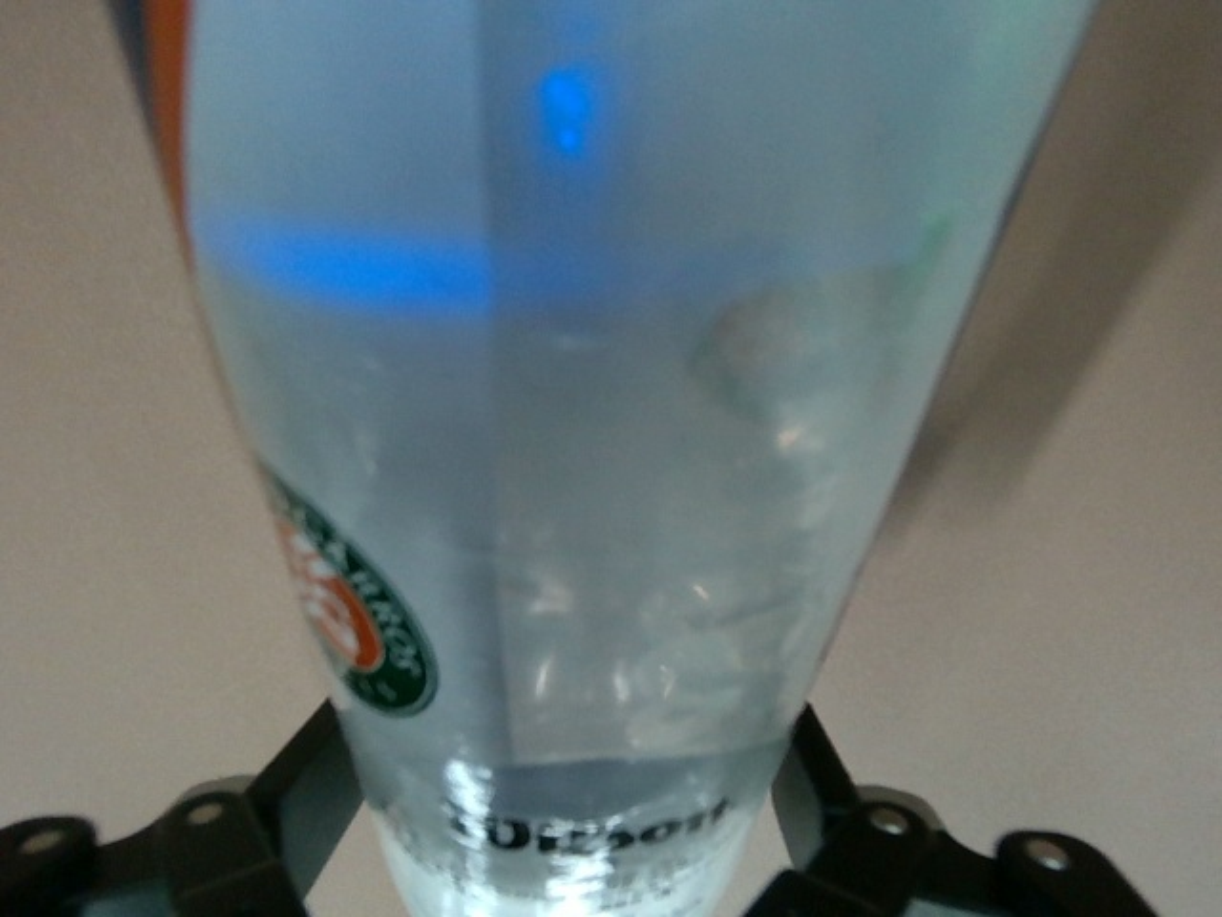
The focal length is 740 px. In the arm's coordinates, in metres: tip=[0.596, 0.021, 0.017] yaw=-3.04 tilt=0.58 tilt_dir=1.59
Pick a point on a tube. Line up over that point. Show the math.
Tube: pixel (573, 442)
Where the gripper would land: (580, 648)
Error right in the image ~ 0.009 m
Error up in the image ~ 0.109 m
Image right, in the arm's axes = (cos(yaw), sin(yaw)) = (cos(-3.04), sin(-3.04)) = (-0.995, -0.101)
Image up, in the arm's axes = (-sin(yaw), cos(yaw)) = (0.101, -0.995)
Move = error right * image right + error up * image up = 0.009 * (-0.995, -0.101) + 0.109 * (0.101, -0.995) = (0.002, -0.109) m
New position = tip + move = (0.596, 0.021) + (0.002, -0.109) = (0.598, -0.088) m
Distance to move = sqrt(0.002**2 + (-0.109)**2) = 0.109 m
Lined up already (within 0.02 m)? 0.109 >= 0.02, so no
